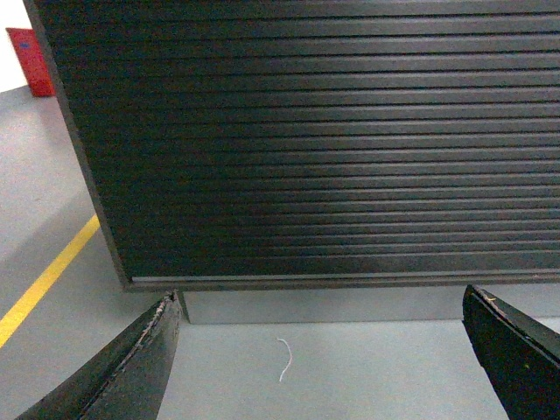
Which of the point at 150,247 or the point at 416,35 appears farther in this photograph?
the point at 150,247

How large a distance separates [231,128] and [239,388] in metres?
0.492

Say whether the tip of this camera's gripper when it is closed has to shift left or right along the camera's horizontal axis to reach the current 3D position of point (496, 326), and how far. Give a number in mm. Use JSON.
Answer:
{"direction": "right", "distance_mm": 41}

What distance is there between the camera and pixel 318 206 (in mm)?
592

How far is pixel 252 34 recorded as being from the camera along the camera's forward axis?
0.461 m

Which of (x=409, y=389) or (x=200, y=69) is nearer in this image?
(x=200, y=69)

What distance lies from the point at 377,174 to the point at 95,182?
45.8 cm

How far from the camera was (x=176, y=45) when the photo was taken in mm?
467

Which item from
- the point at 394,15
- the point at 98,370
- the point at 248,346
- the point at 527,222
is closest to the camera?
the point at 98,370

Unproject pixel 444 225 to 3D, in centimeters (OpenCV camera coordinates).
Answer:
(27.3, 1.6, 61.8)

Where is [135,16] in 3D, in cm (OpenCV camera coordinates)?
(-19.9, -25.9, 44.9)

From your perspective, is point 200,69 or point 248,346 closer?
point 200,69

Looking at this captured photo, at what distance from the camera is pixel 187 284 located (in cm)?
67.5

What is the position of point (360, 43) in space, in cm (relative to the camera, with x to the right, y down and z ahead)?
(9.5, -23.2, 46.8)

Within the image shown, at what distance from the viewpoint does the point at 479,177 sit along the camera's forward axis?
572 mm

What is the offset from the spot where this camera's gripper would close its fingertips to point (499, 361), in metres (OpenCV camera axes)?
(0.042, 0.013, -0.016)

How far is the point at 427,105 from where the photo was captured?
51.6cm

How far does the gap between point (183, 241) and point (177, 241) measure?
11 mm

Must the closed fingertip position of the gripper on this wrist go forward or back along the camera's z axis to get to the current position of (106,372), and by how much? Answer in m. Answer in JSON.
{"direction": "back", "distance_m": 0.030}

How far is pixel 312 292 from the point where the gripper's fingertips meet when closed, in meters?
0.660

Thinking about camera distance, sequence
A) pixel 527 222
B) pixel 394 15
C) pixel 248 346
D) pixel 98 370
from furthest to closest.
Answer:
pixel 248 346 > pixel 527 222 > pixel 394 15 > pixel 98 370

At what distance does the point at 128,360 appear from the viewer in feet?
0.241

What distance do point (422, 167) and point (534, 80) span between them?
19.0 cm

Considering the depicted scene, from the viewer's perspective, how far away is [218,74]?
0.486 m

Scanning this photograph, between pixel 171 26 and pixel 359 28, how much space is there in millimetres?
245

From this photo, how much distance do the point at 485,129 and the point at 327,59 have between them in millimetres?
264

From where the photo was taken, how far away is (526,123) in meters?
0.528
